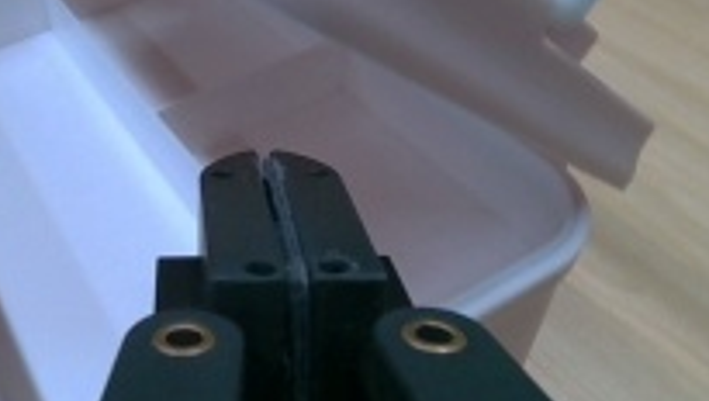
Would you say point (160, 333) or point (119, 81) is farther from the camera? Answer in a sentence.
Point (119, 81) is the farther one.
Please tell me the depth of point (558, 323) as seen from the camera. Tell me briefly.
Maybe 33.9cm.
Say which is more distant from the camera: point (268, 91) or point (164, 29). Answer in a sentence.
Point (164, 29) lies farther out.
